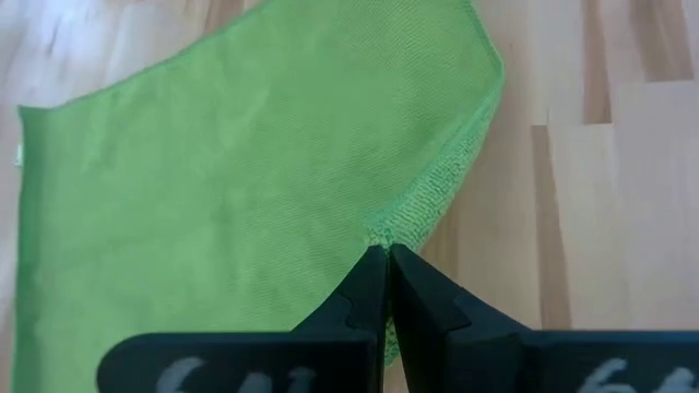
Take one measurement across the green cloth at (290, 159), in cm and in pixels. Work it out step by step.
True size ≈ 38.1 cm
Edge pixels: (18, 277), (502, 69)
Size in the image = √((502 - 18)² + (277 - 69)²) = 527 px
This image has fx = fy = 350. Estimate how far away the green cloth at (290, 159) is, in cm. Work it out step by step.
Depth = focal length · true size / size in the image = 350 · 38.1 / 527 = 25.3 cm
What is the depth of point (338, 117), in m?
0.25
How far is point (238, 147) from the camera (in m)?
0.26
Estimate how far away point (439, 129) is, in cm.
22.8
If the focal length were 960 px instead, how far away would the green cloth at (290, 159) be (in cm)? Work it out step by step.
Depth = focal length · true size / size in the image = 960 · 38.1 / 527 = 69.4 cm
